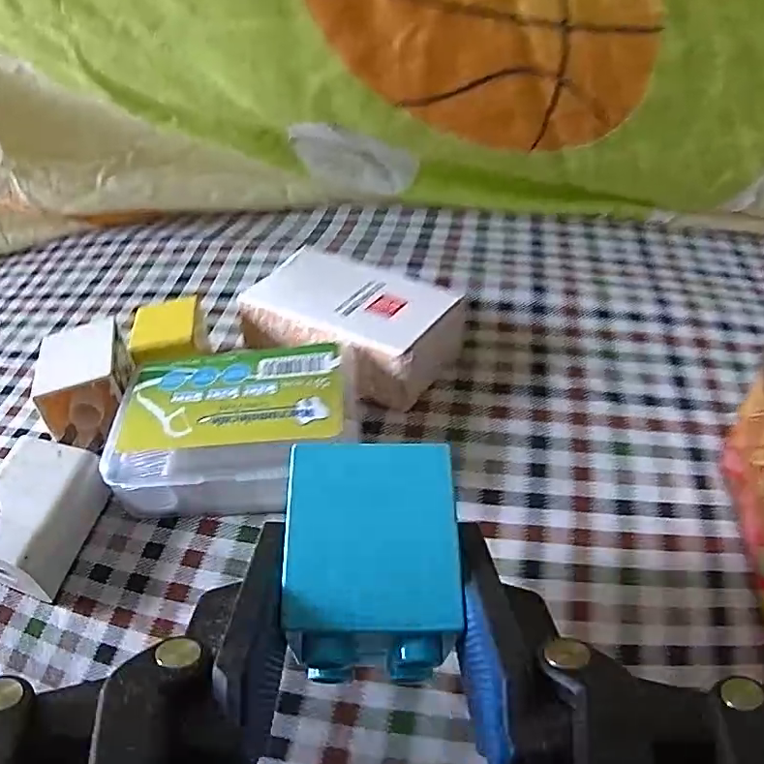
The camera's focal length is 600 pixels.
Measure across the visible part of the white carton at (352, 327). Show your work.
Actual size ≈ 8.5 cm
Edge pixels: (244, 291), (455, 361)
Apparent size = √((455 − 244)² + (361 − 291)²) = 222 px
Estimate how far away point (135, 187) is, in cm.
30.9
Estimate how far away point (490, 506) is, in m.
0.17
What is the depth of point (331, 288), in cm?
22.0
